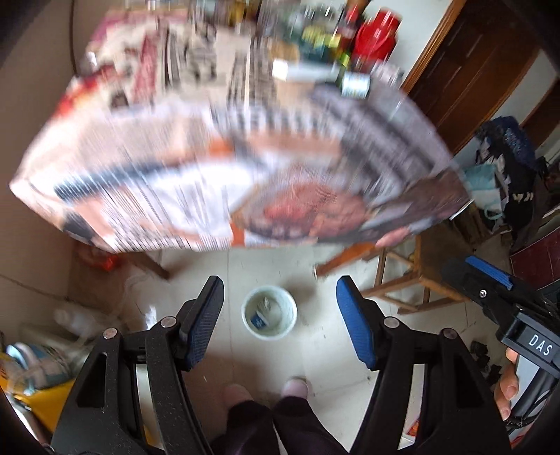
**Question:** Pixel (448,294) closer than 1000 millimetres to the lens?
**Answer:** Yep

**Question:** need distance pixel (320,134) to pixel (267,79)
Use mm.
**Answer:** About 145 millimetres

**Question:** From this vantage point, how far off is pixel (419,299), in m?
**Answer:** About 0.994 metres

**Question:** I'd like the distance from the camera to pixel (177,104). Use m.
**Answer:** About 0.218 metres

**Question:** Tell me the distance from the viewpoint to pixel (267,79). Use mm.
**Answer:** About 281 millimetres

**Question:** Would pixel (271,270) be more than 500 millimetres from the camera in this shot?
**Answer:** Yep

